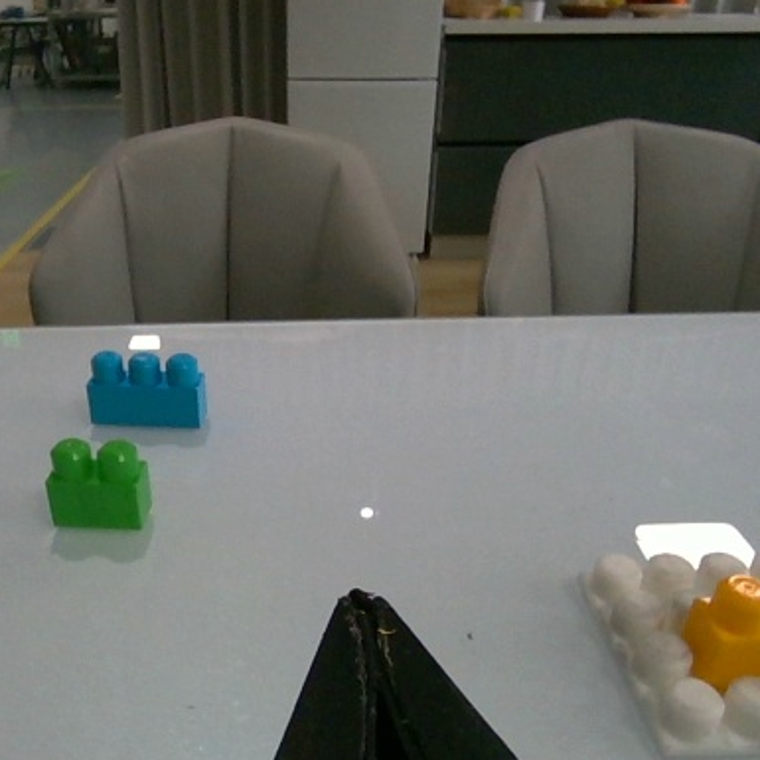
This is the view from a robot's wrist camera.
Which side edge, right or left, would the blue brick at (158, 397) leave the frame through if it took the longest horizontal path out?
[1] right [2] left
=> 1
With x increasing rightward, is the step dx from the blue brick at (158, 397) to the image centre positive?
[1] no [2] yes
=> 2
